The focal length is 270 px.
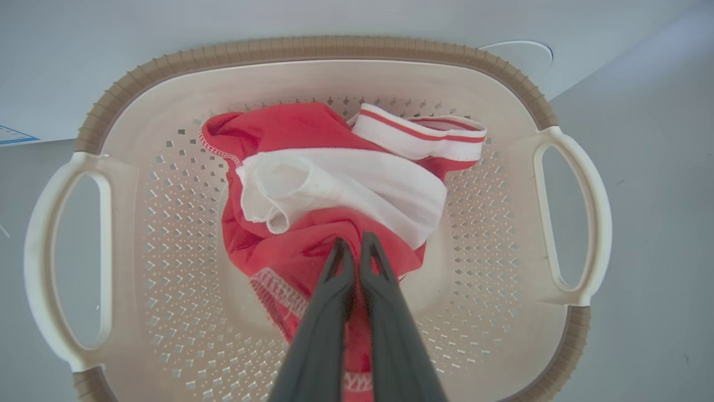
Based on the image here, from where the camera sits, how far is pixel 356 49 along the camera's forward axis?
196 millimetres

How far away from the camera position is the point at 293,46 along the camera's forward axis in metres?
0.189

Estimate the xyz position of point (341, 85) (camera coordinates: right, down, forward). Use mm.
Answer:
(-14, -106, 218)

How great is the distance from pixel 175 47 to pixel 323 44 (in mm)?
100

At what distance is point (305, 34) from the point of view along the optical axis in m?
0.187

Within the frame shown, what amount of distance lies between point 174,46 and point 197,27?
0.024 m

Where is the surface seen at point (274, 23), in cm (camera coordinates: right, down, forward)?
(-5.5, -12.7, 17.4)

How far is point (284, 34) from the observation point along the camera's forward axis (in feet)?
0.606

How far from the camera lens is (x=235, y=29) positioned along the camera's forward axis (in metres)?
0.174

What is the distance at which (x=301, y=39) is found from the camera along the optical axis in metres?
0.188

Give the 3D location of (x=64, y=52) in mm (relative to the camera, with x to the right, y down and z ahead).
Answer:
(-194, -109, 164)

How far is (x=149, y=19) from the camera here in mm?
155

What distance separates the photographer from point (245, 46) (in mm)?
183

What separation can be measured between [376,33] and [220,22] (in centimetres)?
10.5

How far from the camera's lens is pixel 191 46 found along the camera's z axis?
0.592 feet

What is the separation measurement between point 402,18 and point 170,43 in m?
0.158
